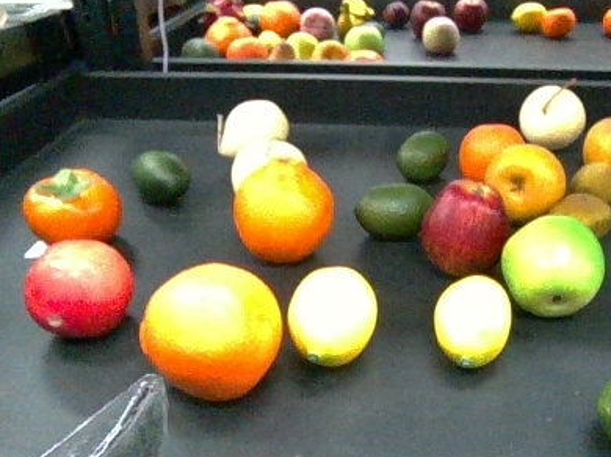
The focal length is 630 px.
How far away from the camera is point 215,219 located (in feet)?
2.386

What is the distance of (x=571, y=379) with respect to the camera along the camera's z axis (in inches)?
18.02

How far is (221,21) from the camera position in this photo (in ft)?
4.504

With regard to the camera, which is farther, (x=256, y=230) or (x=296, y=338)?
(x=256, y=230)

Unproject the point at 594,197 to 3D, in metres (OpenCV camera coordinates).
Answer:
(0.317, -0.034, 0.660)

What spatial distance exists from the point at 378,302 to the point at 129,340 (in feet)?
0.707

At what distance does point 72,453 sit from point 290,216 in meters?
0.517

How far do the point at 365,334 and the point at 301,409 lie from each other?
0.255 ft

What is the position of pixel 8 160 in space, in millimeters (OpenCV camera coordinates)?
(-389, -89, 862)

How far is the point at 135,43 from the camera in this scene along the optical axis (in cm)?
107.1

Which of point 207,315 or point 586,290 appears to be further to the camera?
point 586,290

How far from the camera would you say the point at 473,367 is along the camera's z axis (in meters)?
0.466

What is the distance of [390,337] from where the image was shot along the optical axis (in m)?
0.513

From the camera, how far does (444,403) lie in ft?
1.458

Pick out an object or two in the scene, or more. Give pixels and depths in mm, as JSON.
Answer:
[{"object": "green apple", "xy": [552, 265], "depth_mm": 502}, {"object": "lemon", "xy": [332, 315], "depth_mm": 469}, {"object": "red apple", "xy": [464, 226], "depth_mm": 565}, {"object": "shelf", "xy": [381, 442], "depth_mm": 415}]

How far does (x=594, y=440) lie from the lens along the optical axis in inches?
15.78

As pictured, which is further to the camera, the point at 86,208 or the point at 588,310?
the point at 86,208

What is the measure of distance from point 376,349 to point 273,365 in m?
0.084
